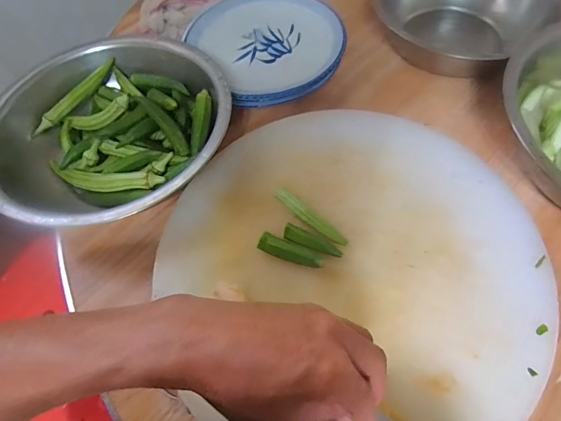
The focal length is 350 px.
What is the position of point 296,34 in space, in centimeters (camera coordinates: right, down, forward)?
(2.6, -27.8, 56.4)

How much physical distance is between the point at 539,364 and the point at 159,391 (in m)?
0.369

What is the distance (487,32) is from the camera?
1.904 feet

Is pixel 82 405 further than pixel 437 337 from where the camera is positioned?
Yes

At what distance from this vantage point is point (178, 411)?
351 mm

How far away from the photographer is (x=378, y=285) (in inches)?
14.58

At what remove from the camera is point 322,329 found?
0.216m

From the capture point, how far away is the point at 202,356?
20.5 cm

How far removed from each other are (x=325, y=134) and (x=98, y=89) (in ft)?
1.081

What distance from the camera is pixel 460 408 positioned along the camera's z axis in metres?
0.303

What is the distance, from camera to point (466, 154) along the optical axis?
42.6cm

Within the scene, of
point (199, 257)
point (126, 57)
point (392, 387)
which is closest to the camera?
point (392, 387)

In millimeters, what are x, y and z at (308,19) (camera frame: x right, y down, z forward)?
(45, -302, 564)

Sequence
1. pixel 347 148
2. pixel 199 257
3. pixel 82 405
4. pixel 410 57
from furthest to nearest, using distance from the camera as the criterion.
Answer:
pixel 82 405
pixel 410 57
pixel 347 148
pixel 199 257

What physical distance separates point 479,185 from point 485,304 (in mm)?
142

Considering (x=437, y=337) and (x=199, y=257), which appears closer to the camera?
(x=437, y=337)

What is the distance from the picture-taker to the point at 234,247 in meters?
0.388

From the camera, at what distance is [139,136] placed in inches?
18.79

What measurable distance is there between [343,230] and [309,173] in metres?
0.083

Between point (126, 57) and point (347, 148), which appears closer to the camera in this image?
point (347, 148)

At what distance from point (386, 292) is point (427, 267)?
53 mm

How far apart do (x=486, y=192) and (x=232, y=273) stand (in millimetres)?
306

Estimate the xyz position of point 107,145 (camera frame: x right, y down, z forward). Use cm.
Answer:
(-22.0, -8.3, 46.6)
